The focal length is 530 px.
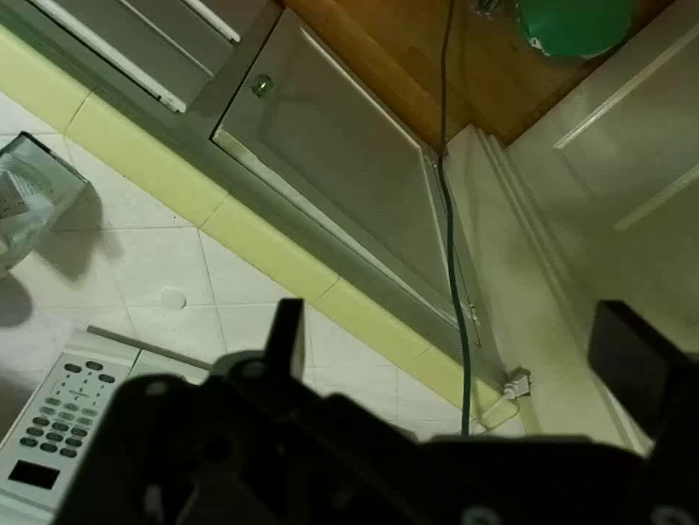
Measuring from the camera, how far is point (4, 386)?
0.722 m

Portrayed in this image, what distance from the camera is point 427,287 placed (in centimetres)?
78.2

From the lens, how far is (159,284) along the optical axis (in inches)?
24.32

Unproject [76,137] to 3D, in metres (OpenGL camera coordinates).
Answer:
(-0.261, 0.119, -0.510)

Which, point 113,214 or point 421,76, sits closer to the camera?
point 113,214

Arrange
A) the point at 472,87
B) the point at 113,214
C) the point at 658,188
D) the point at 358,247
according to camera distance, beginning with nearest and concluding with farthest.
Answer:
the point at 113,214
the point at 358,247
the point at 658,188
the point at 472,87

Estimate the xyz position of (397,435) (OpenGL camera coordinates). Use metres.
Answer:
(0.008, -0.029, -0.089)

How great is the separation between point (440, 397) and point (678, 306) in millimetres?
405

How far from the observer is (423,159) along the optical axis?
1346mm

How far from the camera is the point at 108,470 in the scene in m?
0.086

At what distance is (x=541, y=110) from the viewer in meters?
1.456

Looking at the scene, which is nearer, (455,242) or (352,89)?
(455,242)

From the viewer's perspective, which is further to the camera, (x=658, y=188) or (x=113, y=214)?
(x=658, y=188)

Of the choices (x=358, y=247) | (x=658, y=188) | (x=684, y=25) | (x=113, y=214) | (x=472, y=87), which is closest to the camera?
(x=113, y=214)

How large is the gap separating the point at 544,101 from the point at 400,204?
69.7 cm

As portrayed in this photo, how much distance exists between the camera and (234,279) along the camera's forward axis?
613 millimetres

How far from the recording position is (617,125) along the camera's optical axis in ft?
3.850

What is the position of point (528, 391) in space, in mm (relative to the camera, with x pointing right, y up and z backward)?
(252, -183, -756)

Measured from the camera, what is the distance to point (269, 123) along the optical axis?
0.760 metres

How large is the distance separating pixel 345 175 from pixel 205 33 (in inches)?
11.71

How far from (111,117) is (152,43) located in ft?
0.645

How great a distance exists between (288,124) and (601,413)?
592mm

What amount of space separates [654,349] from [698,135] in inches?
41.51
